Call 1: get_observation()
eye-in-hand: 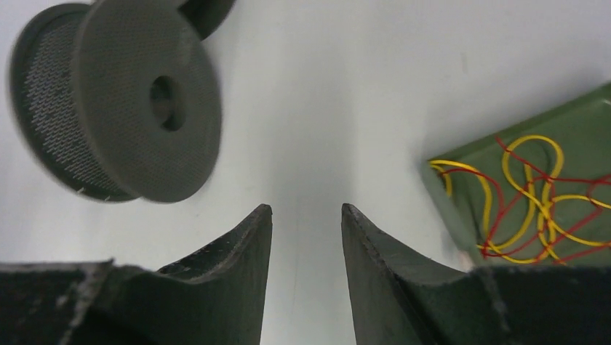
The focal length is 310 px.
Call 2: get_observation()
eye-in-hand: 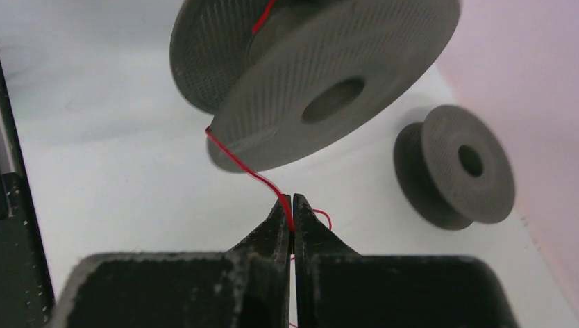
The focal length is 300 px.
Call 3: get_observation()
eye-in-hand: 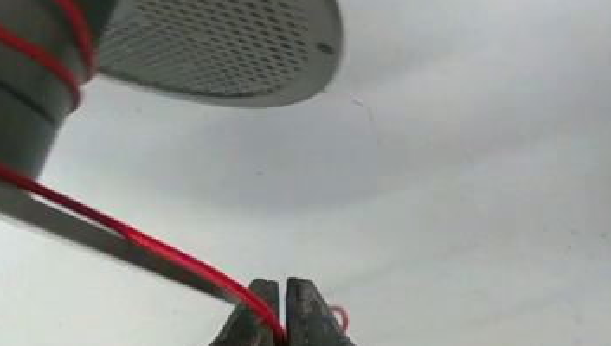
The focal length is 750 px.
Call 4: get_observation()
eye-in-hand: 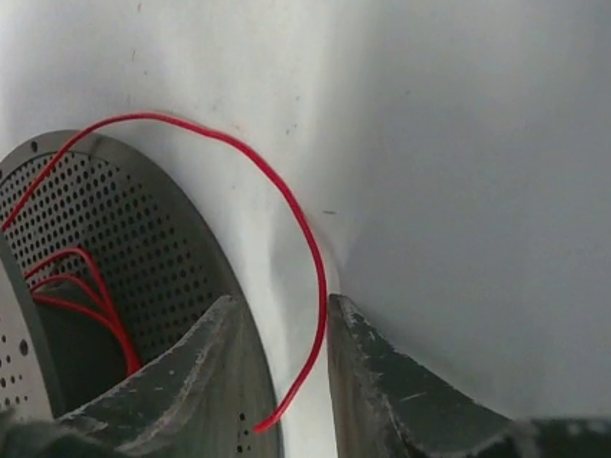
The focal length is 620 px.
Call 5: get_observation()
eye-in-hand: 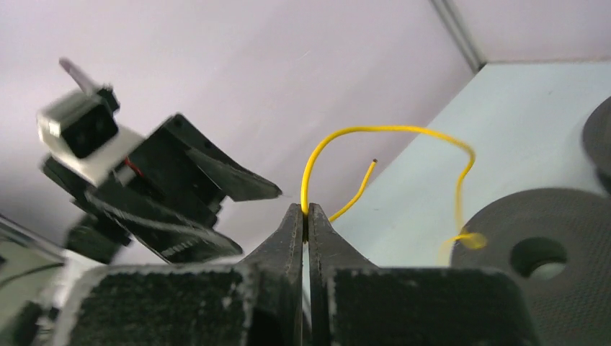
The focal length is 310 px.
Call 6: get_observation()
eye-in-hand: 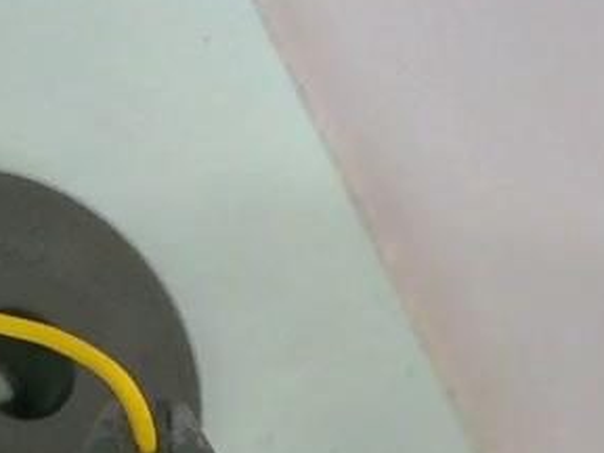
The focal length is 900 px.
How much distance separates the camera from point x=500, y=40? Approx. 67.8 centimetres.
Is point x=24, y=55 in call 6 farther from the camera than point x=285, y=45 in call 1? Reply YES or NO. YES.
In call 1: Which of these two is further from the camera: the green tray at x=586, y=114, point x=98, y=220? Point x=98, y=220.
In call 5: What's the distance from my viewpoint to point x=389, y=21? Approx. 73.4 centimetres.
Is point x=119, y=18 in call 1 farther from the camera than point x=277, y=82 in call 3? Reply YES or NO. YES.
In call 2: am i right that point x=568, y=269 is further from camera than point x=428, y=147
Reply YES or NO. YES.
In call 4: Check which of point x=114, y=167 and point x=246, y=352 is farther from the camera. Point x=114, y=167.
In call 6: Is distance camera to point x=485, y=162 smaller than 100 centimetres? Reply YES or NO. YES.
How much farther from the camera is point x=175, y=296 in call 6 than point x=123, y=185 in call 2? 24.3 centimetres.
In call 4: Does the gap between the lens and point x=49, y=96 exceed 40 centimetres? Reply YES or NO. NO.
